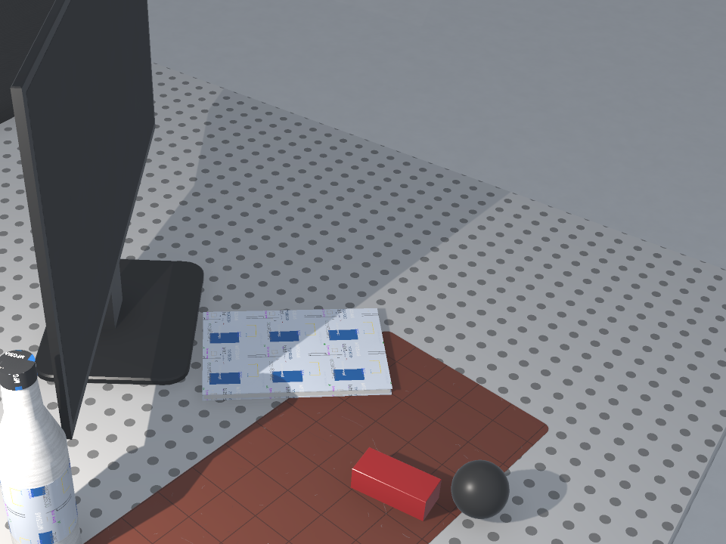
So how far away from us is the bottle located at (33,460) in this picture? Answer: 3 ft
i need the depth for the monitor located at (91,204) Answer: 3 ft
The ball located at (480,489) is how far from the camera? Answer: 3 ft
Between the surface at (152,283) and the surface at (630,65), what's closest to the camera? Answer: the surface at (152,283)
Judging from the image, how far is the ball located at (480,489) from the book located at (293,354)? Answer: 1 ft
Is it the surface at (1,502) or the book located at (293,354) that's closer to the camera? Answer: the surface at (1,502)
